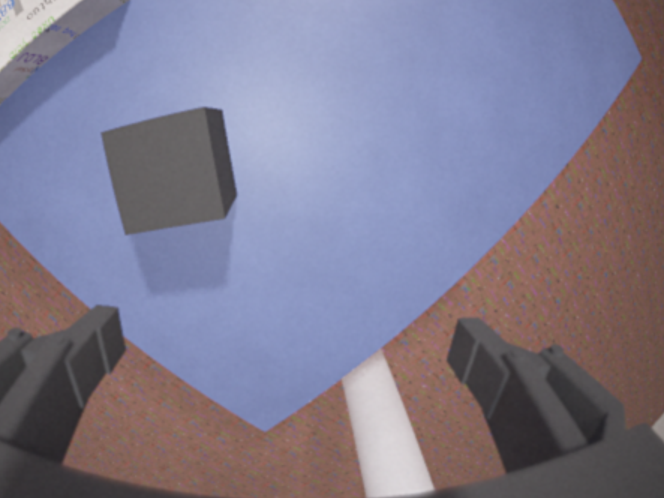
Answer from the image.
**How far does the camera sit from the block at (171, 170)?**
approximately 15.7 centimetres

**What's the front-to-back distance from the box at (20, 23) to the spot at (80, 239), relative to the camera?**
approximately 9.3 centimetres

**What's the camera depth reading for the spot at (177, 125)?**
approximately 15.0 centimetres

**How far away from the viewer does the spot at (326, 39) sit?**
approximately 19.5 centimetres

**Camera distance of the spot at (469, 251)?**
approximately 26.2 centimetres

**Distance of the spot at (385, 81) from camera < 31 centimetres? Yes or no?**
yes

